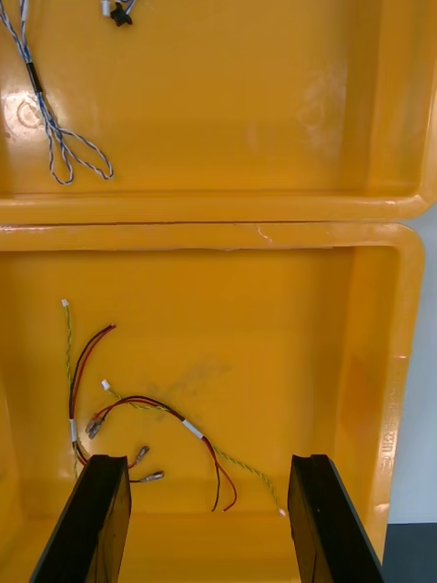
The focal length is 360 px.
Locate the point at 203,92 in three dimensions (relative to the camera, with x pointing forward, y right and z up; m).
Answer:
(0.261, -0.005, 0.145)

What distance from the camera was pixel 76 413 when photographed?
0.32 meters

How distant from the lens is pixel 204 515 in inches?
13.85

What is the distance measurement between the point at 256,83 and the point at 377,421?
262 mm

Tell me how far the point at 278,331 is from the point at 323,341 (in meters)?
0.04

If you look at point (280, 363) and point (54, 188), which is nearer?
point (54, 188)

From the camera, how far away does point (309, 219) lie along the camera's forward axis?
0.22 meters

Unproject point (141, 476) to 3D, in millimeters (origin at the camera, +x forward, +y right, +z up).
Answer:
(340, -66, -177)

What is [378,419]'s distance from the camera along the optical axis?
26.0 cm

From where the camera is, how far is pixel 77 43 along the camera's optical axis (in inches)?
9.83

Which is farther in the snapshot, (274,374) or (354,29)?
(274,374)

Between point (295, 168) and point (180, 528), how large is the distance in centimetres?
34.3

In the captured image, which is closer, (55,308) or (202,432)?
(55,308)

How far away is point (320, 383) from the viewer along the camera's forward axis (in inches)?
12.67

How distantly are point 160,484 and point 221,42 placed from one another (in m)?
0.38

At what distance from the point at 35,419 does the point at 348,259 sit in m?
0.31

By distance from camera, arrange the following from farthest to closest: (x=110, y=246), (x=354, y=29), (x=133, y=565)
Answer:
(x=133, y=565) > (x=354, y=29) > (x=110, y=246)

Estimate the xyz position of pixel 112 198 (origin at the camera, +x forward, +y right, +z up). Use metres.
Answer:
(0.219, -0.060, 0.057)

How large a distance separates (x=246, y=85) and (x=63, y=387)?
11.33 inches

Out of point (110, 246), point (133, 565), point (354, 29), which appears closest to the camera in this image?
point (110, 246)

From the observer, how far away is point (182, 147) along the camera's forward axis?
0.27 meters

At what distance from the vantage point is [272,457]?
340mm

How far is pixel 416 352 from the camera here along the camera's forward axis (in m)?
0.32
